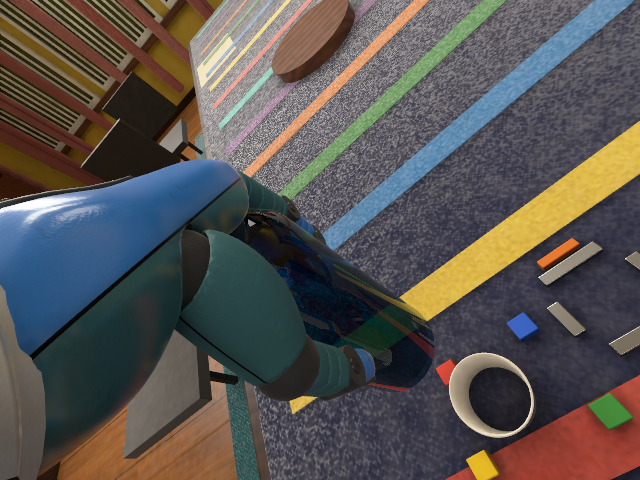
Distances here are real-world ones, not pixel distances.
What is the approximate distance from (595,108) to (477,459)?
60.3cm

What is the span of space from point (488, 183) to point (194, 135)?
4.261 m

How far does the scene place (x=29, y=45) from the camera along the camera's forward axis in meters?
4.080

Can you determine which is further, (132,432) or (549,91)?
(132,432)

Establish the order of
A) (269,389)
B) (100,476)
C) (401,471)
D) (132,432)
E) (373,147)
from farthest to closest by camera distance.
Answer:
(100,476) > (132,432) > (373,147) > (401,471) > (269,389)

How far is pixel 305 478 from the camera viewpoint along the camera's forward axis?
605 millimetres

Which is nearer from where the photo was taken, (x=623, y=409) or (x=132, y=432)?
(x=623, y=409)

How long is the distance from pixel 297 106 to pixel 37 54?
4.811m

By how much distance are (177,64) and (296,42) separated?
4170 mm

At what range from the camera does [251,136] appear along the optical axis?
1.385 metres

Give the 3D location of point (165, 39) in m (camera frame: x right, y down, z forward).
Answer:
(-1.989, -2.581, 4.275)

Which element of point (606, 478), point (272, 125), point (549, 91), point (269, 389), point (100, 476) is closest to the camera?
point (269, 389)

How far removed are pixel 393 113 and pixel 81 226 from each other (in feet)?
3.069

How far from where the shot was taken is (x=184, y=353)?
1508 millimetres

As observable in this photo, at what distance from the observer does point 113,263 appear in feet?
0.200

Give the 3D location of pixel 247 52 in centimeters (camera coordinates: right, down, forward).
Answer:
(-41.8, -108.1, 191.4)

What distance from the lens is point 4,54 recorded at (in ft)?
12.779

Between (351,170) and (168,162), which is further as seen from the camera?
(168,162)

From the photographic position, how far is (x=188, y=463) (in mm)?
1831

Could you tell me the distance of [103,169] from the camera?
8.051ft

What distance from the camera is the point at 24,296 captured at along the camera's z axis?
0.049 metres

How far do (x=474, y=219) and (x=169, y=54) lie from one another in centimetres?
527.0

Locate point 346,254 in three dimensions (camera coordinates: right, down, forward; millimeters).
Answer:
(62, 34, 780)
